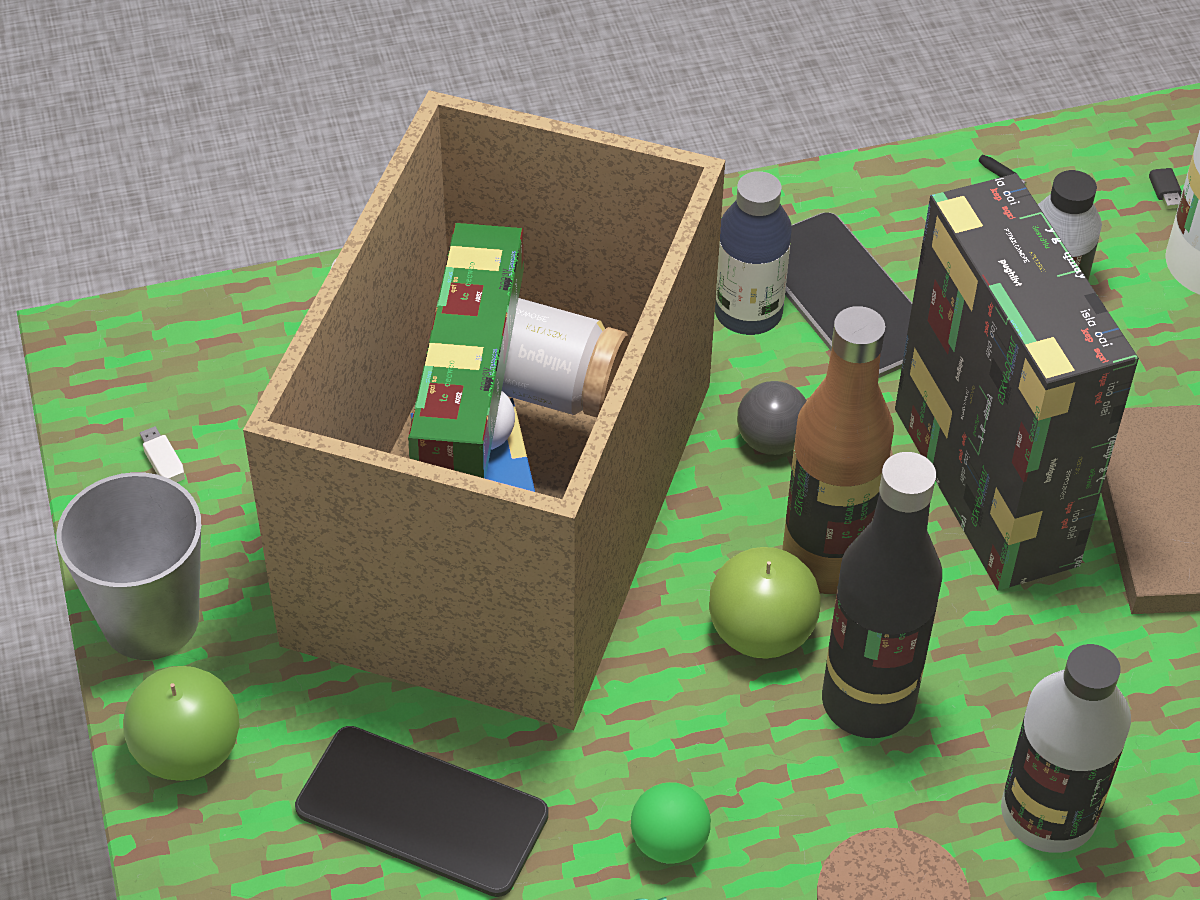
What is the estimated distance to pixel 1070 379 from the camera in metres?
1.409

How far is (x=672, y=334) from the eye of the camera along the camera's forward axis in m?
1.481

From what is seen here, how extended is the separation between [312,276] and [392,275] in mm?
221

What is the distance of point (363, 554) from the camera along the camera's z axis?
1.422 meters

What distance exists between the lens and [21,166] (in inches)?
108.02

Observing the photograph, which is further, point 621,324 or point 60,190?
point 60,190

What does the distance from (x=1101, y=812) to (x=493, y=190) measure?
55.9 cm

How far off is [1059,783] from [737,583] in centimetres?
23.8

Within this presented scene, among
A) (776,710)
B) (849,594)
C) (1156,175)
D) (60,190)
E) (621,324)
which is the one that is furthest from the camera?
(60,190)

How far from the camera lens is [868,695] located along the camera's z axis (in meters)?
1.460

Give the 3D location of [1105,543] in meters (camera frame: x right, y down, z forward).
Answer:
(0.338, 0.063, 1.594)

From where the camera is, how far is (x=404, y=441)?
5.378 feet

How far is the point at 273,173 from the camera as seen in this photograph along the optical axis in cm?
274.1

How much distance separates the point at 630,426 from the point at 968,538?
0.295m

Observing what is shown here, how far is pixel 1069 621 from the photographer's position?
155.4 cm

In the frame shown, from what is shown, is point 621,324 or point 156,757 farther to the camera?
point 621,324

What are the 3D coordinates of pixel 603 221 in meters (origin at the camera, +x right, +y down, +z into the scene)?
(0.002, -0.150, 1.569)
